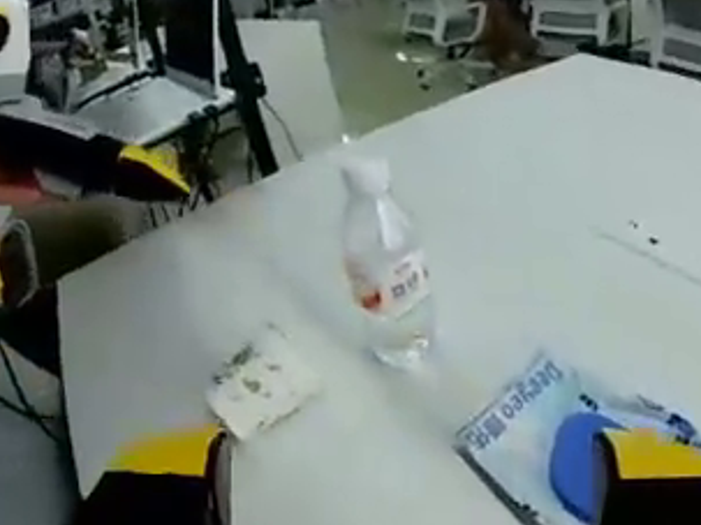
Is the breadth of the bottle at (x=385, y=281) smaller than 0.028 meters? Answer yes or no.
No
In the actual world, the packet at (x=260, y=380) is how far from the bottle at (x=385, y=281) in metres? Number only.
0.118
